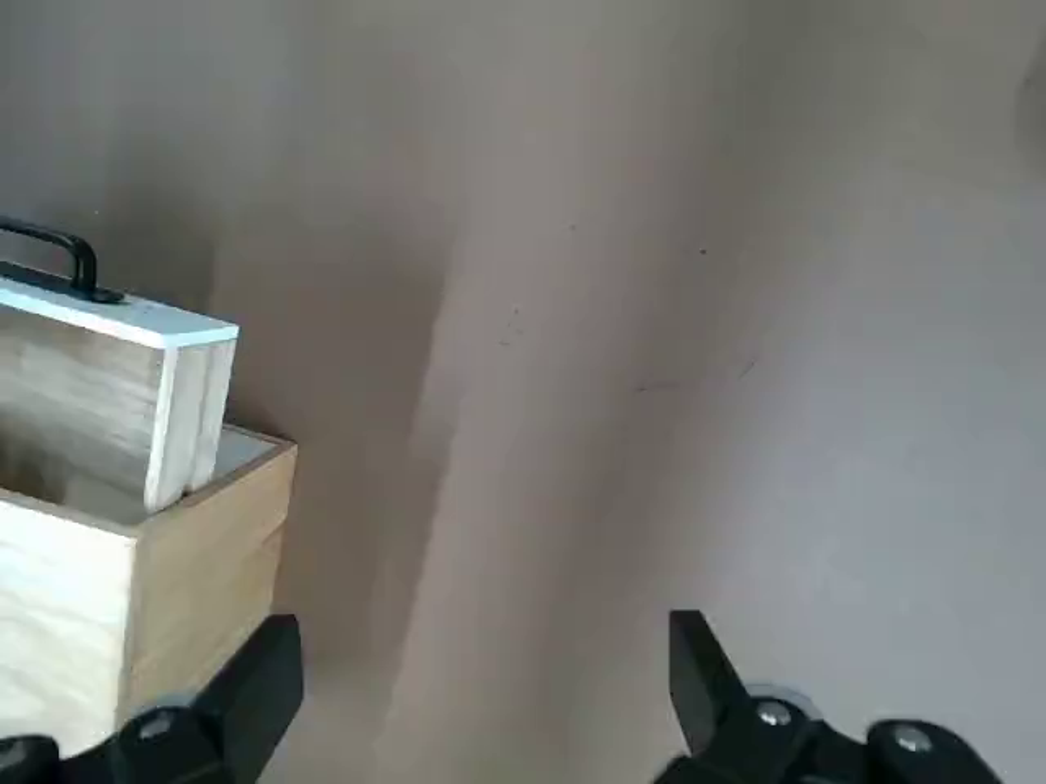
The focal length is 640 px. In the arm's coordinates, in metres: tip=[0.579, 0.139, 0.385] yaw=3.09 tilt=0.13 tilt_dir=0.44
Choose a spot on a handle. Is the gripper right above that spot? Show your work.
Handle: pixel (82, 286)
Where the gripper would land: (570, 379)
Error right in the picture ≈ -0.299 m
Error up in the picture ≈ 0.081 m
Picture right, in the arm's axes = (cos(yaw), sin(yaw)) = (cos(3.09), sin(3.09)) = (-0.999, 0.052)
Picture up, in the arm's axes = (-sin(yaw), cos(yaw)) = (-0.052, -0.999)
Move = error right * picture right + error up * picture up = -0.299 * (-0.999, 0.052) + 0.081 * (-0.052, -0.999) = (0.294, -0.096) m
Goal = tip + move = (0.579, 0.139) + (0.294, -0.096) = (0.873, 0.043) m
Length of the move = sqrt(0.294^2 + (-0.096)^2) = 0.309 m
Lined up (within 0.02 m)? 0.309 >= 0.02, so no
